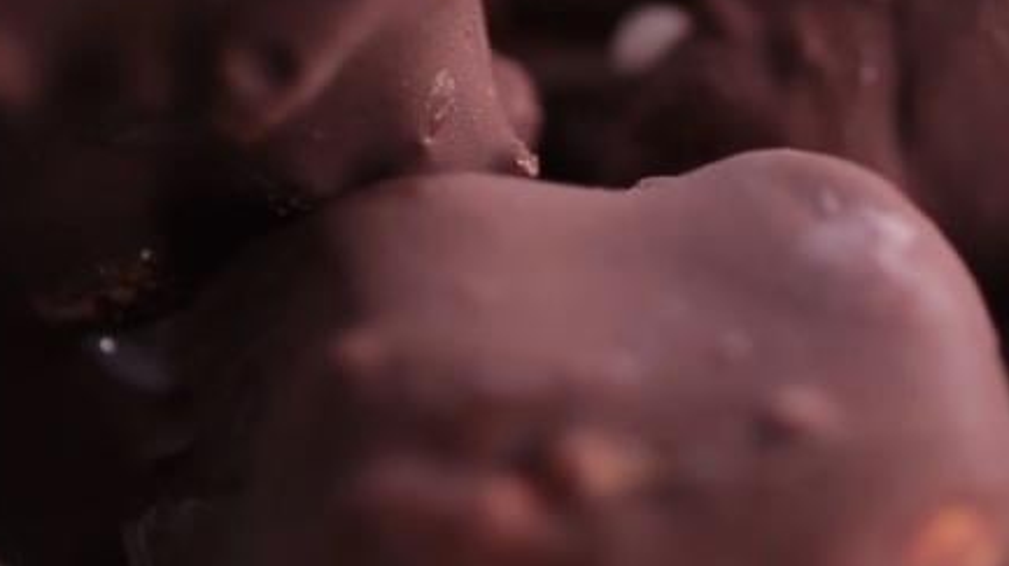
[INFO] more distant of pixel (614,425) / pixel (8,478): Pixel (8,478).
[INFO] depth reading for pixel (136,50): 162 mm.
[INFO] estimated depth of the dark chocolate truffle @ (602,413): 148 mm.
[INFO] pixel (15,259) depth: 170 mm.
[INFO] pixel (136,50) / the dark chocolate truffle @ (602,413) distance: 33 mm.
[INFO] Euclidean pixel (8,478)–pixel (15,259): 14 mm.
